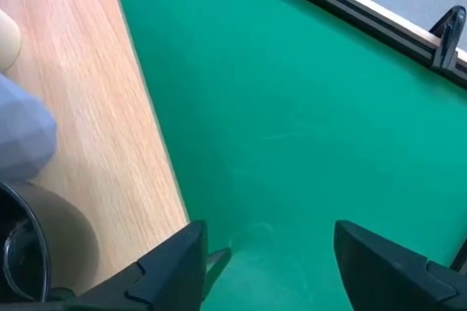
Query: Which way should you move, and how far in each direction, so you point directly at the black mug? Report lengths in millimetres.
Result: 186 mm left and 73 mm down.
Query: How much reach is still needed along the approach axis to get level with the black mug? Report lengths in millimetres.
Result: About 111 mm.
